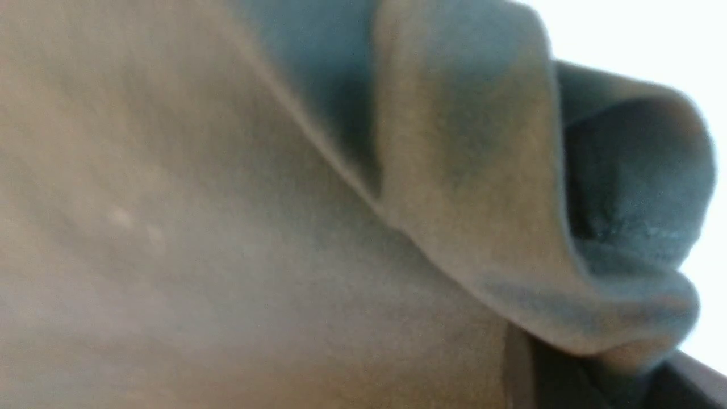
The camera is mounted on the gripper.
(1) What's the range from the camera to pixel (650, 63)? Report lengths in inches.
Solution: 5.8 inches
(2) Give me the range from the camera to pixel (675, 34). Report lengths in inches.
Solution: 5.7 inches
(3) what's the real distance pixel (656, 28) to pixel (675, 34)
Report lengths in inches.
Solution: 0.2 inches
(4) How far is pixel (709, 257) from where the picture was taken? Report lengths in inches.
Solution: 6.4 inches
(5) the depth at pixel (603, 44)? Report lengths in inches.
Solution: 5.7 inches
(6) Tell me how far into the scene pixel (656, 28) sits, measured from the camera. Report lengths in inches.
Solution: 5.7 inches
(7) Q: distance between pixel (650, 63) and pixel (603, 44)? Report lengths in inches.
Solution: 0.6 inches
